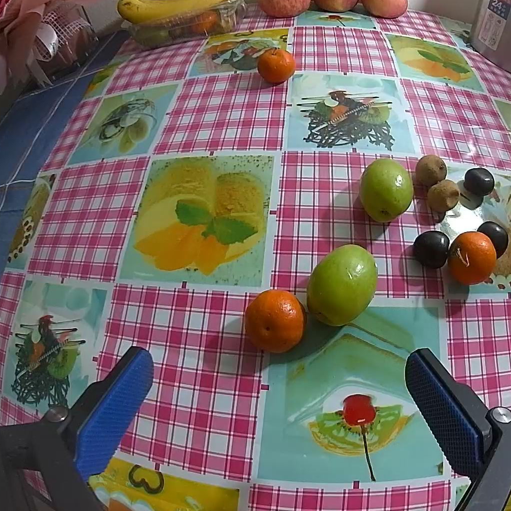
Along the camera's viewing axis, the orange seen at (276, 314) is 17 cm out.
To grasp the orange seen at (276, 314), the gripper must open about 3 cm.
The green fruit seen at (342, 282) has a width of 5 cm.
